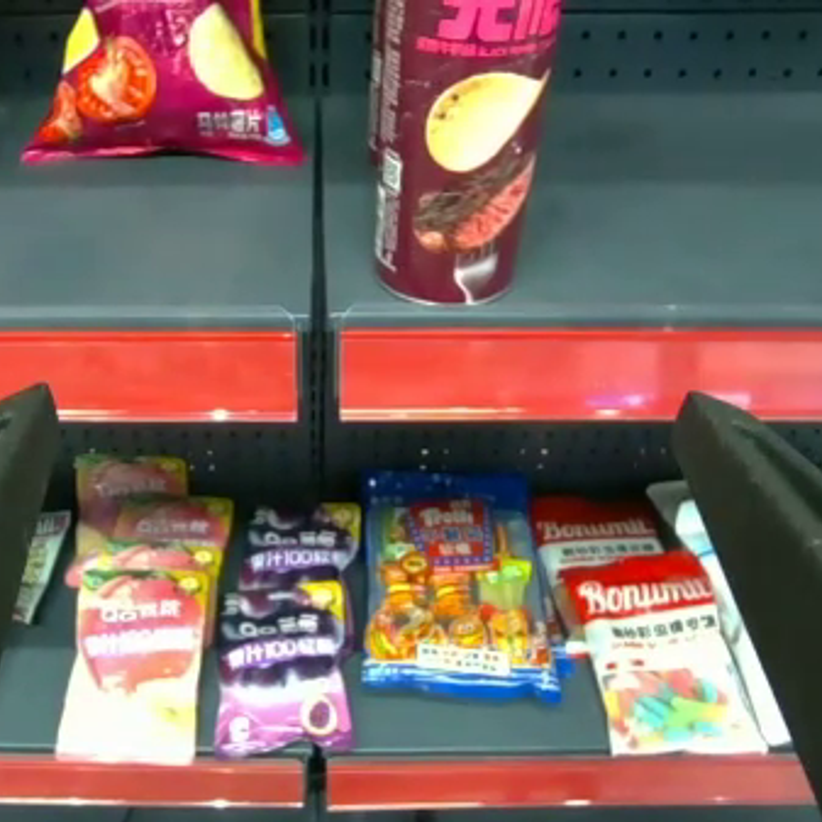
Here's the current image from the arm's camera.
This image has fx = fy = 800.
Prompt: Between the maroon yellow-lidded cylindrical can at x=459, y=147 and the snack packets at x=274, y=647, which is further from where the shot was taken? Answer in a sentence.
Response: Of the snack packets at x=274, y=647 and the maroon yellow-lidded cylindrical can at x=459, y=147, the one sitting further away is the snack packets.

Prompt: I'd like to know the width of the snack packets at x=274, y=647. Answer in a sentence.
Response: The width across the snack packets at x=274, y=647 works out to 4.6 in.

